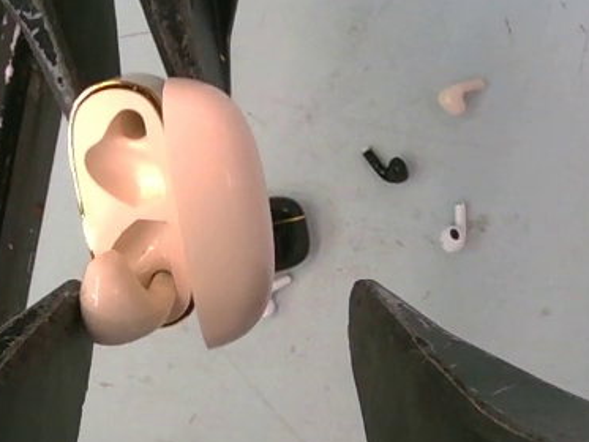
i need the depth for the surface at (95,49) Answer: About 0.152 m
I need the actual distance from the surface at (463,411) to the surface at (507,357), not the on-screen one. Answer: About 0.388 m
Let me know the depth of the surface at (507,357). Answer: About 0.447 m
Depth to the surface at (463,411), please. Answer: About 0.082 m
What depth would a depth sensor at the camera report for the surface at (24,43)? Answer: About 0.397 m
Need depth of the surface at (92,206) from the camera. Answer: About 0.135 m
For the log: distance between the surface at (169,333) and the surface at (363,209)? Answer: About 0.143 m
